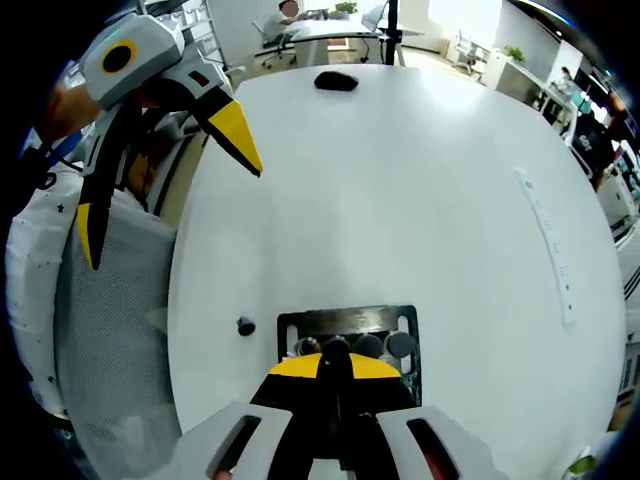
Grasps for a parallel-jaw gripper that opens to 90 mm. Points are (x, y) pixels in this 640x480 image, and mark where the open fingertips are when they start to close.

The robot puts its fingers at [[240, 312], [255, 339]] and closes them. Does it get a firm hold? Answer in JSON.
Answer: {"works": true}

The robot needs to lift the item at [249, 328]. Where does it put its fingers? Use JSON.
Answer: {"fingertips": [[246, 346], [247, 307]]}

